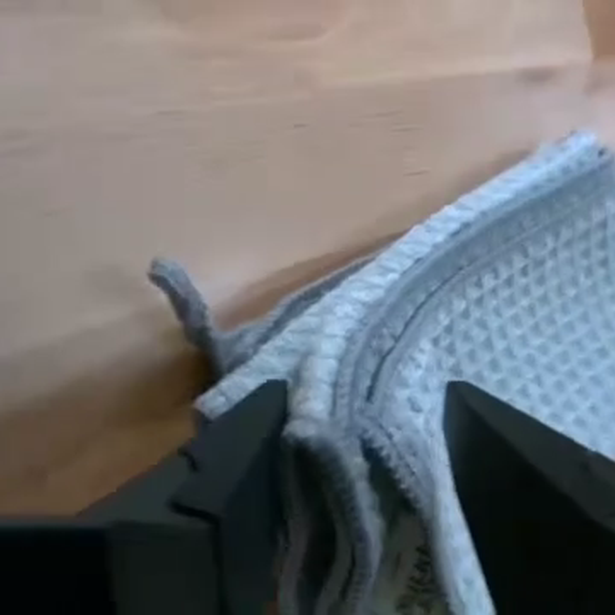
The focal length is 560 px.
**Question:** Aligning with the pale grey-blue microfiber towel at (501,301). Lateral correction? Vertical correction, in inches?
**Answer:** About 1.7 in to the right and 0.0 in up.

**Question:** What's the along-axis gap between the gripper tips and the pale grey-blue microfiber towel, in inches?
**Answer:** That'd be 2.5 in.

